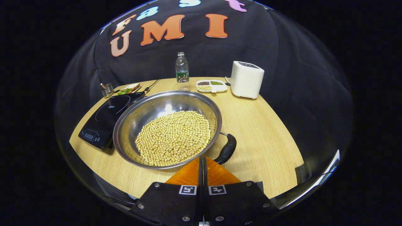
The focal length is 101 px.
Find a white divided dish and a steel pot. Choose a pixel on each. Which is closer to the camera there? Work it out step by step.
White divided dish: pixel (211, 85), depth: about 51.0 cm
Steel pot: pixel (151, 108), depth: about 30.3 cm
Comparison: 30.3 < 51.0
Answer: steel pot
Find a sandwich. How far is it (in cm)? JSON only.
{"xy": [129, 88], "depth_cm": 46.8}
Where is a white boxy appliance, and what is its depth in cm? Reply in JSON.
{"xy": [247, 79], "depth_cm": 36.7}
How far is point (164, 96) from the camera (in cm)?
31.6
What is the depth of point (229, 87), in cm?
52.7
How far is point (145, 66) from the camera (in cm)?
63.3
